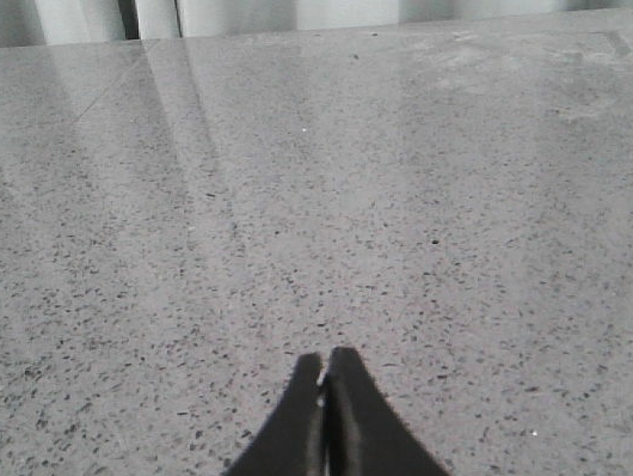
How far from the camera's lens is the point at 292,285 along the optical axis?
0.809ft

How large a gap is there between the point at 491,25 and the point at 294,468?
58.1 centimetres

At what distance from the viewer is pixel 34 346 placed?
0.746ft

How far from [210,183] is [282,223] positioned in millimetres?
65

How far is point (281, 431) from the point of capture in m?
0.083

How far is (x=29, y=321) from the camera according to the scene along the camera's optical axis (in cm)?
24.0

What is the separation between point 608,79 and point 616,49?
7.9 cm

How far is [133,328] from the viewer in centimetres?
23.1

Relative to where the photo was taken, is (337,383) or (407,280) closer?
(337,383)

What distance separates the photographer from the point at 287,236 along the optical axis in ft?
0.916

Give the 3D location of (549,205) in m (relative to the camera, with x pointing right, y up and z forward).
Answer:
(0.113, 0.016, 0.283)

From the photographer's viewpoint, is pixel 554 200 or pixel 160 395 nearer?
pixel 160 395

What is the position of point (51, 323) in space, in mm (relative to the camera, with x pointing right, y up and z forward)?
(-105, -34, 238)

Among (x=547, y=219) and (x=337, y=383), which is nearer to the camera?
(x=337, y=383)

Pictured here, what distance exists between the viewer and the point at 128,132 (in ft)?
1.336

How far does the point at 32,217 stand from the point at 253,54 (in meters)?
0.299

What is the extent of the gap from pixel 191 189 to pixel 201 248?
0.206ft

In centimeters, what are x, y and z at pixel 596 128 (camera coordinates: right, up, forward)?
(16.8, 6.6, 35.3)

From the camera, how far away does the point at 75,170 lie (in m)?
0.360

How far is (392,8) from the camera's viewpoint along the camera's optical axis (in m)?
0.610

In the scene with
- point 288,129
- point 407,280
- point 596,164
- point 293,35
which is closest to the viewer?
point 407,280

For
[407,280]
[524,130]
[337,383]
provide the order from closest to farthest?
1. [337,383]
2. [407,280]
3. [524,130]

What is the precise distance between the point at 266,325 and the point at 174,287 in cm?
5.0
